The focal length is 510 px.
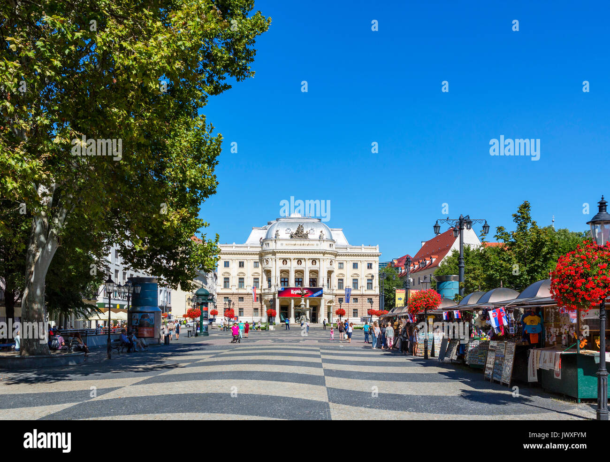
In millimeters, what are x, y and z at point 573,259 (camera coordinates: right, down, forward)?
(5634, 596, 10617)

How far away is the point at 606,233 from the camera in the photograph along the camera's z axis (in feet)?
38.4

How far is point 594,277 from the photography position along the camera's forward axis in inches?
396

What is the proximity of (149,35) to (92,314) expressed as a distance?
30717 mm

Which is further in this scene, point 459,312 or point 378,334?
point 378,334

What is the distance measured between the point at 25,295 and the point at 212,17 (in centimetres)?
1260

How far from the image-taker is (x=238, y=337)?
1443 inches

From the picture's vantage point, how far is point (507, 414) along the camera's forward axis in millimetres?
10031

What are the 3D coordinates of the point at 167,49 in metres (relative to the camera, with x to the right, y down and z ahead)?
(-3.69, -4.88, 13.60)

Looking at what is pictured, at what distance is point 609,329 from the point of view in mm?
14148

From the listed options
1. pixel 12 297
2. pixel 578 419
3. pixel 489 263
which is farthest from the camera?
pixel 489 263

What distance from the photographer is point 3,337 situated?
94.1ft

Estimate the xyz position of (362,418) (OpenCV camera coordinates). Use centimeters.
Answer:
(108, 352, 950)

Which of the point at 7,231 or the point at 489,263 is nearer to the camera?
the point at 7,231

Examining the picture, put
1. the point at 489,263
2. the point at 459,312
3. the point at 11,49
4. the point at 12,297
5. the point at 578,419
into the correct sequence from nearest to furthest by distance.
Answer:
the point at 578,419 → the point at 11,49 → the point at 459,312 → the point at 12,297 → the point at 489,263

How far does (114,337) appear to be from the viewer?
36438 millimetres

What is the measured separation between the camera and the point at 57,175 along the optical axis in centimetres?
1448

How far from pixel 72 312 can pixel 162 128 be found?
2092 centimetres

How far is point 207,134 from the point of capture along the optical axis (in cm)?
2441

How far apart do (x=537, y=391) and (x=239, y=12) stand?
753 inches

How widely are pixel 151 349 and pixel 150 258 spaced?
746cm

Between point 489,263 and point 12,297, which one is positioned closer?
point 12,297
